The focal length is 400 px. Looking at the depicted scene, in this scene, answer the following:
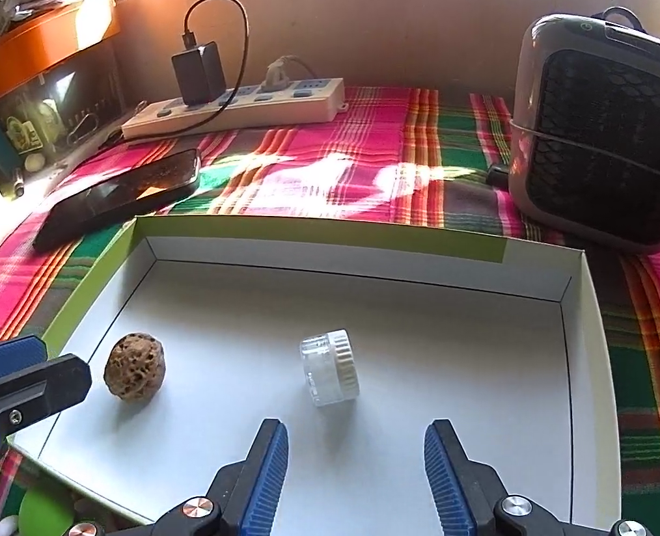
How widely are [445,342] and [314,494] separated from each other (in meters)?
0.086

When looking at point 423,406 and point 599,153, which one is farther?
point 599,153

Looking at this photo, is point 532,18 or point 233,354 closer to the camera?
point 233,354

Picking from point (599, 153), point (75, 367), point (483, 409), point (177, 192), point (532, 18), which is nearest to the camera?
point (75, 367)

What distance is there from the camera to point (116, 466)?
14.1 cm

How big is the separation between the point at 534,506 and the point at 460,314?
11.8 cm

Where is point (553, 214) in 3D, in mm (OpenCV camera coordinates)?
(129, -35, 208)

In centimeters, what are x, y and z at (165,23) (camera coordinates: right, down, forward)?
(-24.5, -37.3, 48.1)

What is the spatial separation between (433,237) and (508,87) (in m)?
0.367

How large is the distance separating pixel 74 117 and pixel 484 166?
544 millimetres

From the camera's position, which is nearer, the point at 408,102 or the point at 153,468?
the point at 153,468

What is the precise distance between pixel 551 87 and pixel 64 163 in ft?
1.830

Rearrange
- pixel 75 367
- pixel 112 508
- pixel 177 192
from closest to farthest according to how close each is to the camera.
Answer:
1. pixel 112 508
2. pixel 75 367
3. pixel 177 192

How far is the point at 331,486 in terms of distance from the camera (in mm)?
130

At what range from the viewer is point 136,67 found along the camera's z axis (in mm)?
534

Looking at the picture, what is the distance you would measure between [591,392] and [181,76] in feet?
1.477

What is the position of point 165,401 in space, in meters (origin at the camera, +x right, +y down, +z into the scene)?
(-0.076, 0.058, 0.164)

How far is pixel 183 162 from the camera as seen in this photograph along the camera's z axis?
0.323 meters

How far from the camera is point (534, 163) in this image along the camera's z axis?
199mm

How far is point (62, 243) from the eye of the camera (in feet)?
0.928

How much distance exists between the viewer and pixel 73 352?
175 mm

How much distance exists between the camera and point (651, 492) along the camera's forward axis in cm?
10.3

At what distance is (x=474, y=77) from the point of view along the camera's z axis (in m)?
0.432
